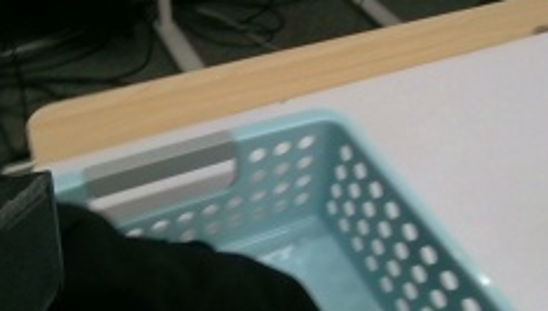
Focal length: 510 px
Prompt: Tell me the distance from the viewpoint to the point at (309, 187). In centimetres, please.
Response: Roughly 32.5 centimetres.

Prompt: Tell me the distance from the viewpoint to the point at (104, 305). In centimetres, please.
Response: Roughly 18.1 centimetres.

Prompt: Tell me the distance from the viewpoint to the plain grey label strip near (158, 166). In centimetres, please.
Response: Roughly 25.8 centimetres.

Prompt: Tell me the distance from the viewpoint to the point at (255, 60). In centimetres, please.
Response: Roughly 51.5 centimetres.

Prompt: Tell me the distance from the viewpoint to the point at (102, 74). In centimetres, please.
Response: Roughly 160.2 centimetres.

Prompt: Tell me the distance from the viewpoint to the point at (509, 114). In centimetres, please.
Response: Roughly 44.4 centimetres.

